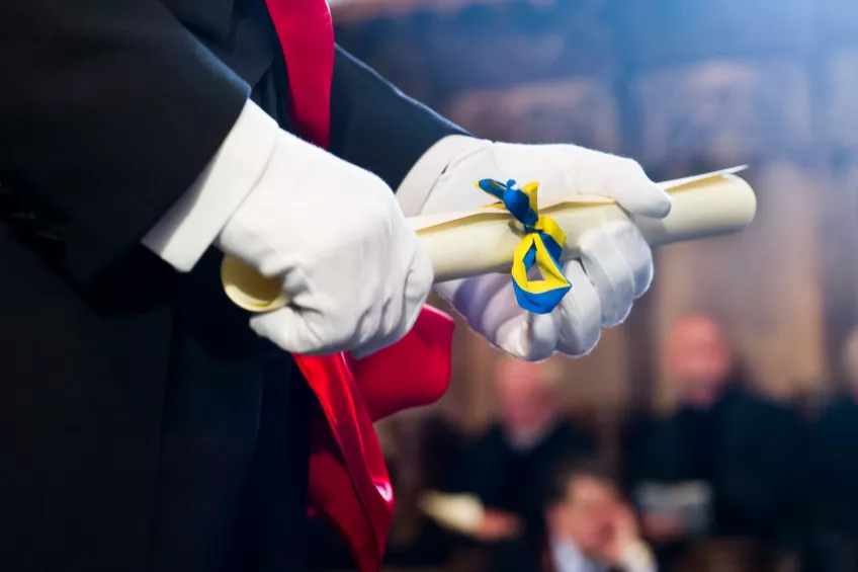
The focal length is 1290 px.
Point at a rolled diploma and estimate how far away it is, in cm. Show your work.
Pixel: (505, 232)
Opposite edges: (226, 289), (752, 195)
Size in the image = √((752 - 226)² + (289 - 195)²) = 534 px
Actual size ≈ 31.3 cm
Depth = focal length · actual size / size in the image = 1290 · 31.3 / 534 = 75.6 cm
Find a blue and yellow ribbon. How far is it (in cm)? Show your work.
Pixel: (532, 247)
Opposite edges: (512, 180), (551, 310)
Size in the image = √((551 - 512)² + (310 - 180)²) = 136 px
Actual size ≈ 7.7 cm
Depth = focal length · actual size / size in the image = 1290 · 7.7 / 136 = 73.0 cm
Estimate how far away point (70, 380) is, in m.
0.634
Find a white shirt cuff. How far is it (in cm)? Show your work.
Pixel: (216, 191)
Opposite edges: (165, 260), (270, 116)
Size in the image = √((270 - 165)² + (260 - 116)²) = 178 px
Actual size ≈ 8.8 cm
Depth = focal length · actual size / size in the image = 1290 · 8.8 / 178 = 63.8 cm
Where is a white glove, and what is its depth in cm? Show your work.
Pixel: (588, 275)
Opposite edges: (513, 144), (592, 348)
Size in the image = √((592 - 513)² + (348 - 144)²) = 219 px
Actual size ≈ 13.5 cm
Depth = focal length · actual size / size in the image = 1290 · 13.5 / 219 = 79.5 cm
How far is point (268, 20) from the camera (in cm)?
74.2
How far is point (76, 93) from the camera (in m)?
0.611
